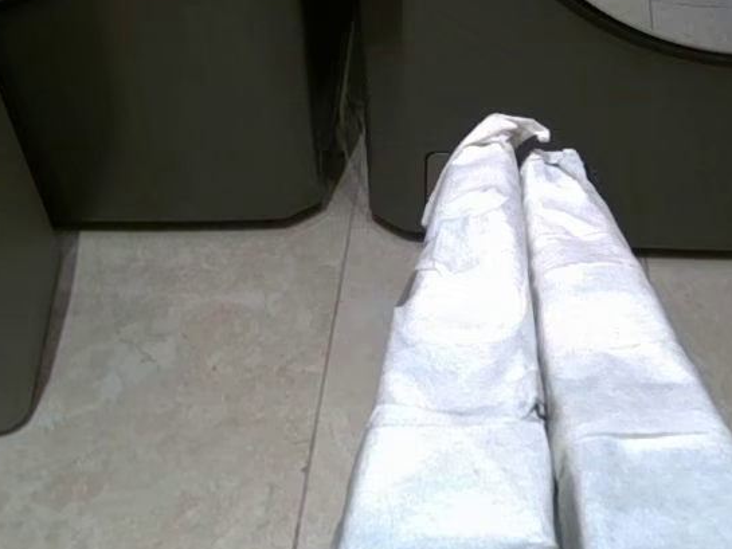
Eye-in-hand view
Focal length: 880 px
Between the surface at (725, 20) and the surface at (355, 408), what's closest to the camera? surface at (725, 20)
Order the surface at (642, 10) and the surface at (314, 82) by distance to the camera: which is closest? surface at (642, 10)
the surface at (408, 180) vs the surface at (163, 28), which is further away surface at (408, 180)
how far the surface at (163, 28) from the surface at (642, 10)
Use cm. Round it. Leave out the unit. 41
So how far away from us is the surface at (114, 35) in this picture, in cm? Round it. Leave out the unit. 77
